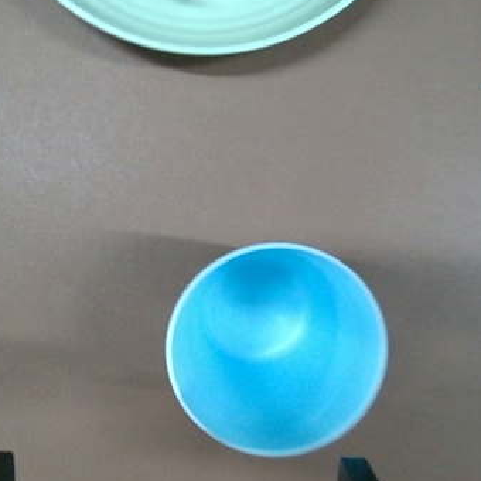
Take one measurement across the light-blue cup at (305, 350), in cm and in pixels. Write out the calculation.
Physical span ≈ 7.8 cm
Opposite edges: (166, 350), (386, 350)
Span in the image = 386 - 166 = 220 px
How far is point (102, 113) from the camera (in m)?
0.261
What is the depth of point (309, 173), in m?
0.265
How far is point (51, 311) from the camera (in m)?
0.273
